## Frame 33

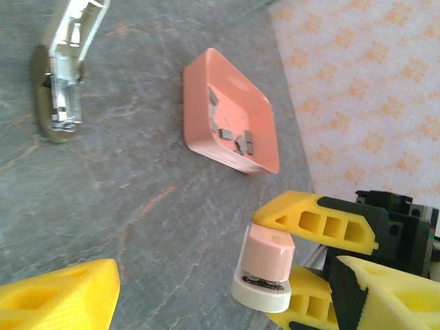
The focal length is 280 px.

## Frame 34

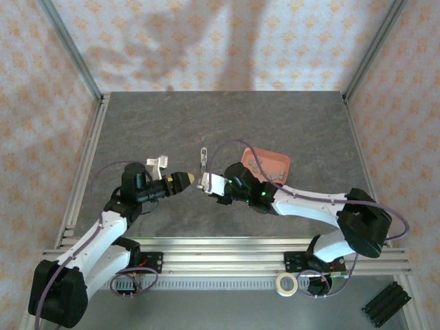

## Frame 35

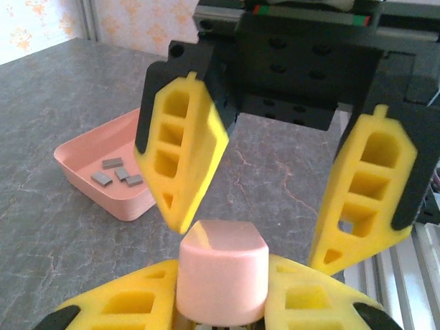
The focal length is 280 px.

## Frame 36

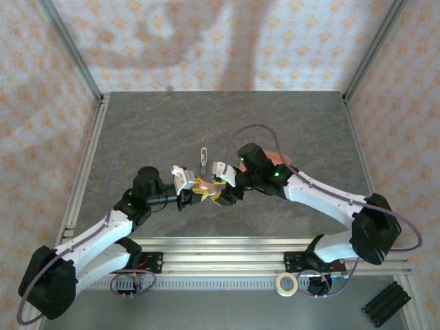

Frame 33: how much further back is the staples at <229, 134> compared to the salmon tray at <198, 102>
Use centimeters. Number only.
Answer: 8.8
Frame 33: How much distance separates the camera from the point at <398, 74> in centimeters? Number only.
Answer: 67.1
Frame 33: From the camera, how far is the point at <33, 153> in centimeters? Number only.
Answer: 19.0
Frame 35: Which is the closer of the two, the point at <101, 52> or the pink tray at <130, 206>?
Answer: pink tray at <130, 206>
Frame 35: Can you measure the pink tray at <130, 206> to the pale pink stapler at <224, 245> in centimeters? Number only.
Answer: 24.8
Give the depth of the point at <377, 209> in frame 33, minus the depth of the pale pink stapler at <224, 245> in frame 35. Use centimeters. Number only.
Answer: 8.7
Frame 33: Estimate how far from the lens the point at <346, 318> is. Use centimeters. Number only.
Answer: 8.1
